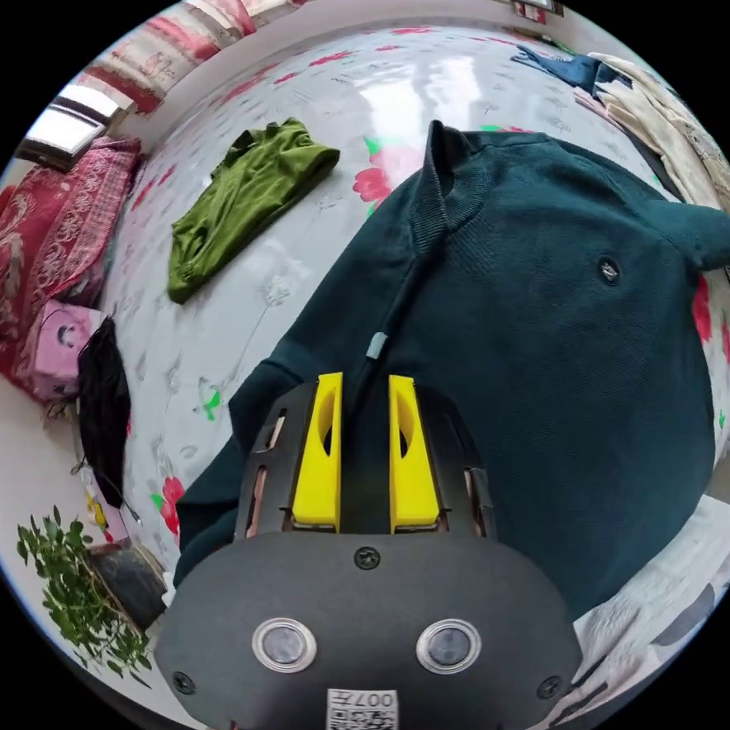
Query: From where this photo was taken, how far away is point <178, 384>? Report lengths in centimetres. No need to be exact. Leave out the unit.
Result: 24
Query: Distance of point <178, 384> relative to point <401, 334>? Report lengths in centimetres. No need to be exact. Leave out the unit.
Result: 28
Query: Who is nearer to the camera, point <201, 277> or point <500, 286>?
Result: point <500, 286>
